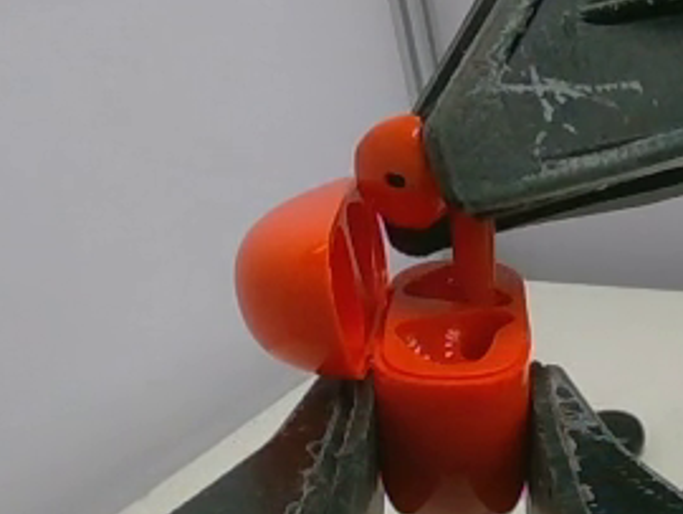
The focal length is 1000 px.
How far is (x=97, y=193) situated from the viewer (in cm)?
72.8

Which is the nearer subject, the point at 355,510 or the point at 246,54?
the point at 355,510

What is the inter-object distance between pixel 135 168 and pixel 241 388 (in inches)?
8.03

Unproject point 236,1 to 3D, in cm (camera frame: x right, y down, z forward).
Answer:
(-8.3, -20.5, 81.5)

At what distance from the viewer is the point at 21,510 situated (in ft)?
2.28

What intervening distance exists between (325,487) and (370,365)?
1.38 inches

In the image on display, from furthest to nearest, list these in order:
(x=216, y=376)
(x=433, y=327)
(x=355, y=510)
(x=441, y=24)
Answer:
(x=441, y=24) → (x=216, y=376) → (x=433, y=327) → (x=355, y=510)

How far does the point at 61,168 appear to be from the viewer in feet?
2.32

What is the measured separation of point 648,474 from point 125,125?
0.68 m

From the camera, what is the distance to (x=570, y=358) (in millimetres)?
775

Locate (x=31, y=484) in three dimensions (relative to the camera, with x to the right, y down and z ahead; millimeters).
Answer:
(-210, 155, 700)

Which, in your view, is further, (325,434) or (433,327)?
(433,327)

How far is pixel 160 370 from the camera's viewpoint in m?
0.77

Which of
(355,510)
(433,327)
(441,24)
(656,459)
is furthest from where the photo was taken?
(441,24)

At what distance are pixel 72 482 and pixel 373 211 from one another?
63.1cm

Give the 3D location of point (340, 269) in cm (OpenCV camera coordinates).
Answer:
(0.0, 0.2, 13.0)

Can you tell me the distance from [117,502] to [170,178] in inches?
9.61

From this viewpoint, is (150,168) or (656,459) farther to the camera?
(150,168)

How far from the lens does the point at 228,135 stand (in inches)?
32.13

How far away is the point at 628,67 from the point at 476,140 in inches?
1.07

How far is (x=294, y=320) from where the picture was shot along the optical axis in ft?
0.42

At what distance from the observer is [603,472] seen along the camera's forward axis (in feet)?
0.32

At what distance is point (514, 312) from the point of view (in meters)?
0.13
